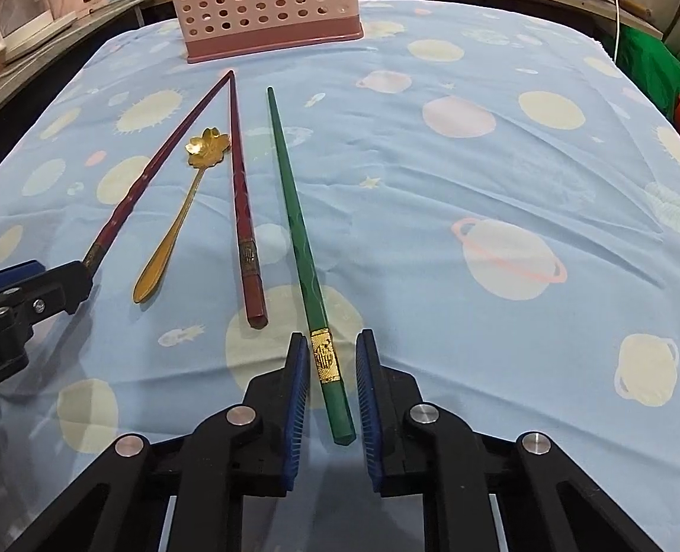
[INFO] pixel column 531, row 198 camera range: 6.4 inches.
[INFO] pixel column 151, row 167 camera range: 8.0 inches.
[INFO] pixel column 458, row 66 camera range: 9.9 inches.
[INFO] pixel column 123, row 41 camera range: 16.5 inches.
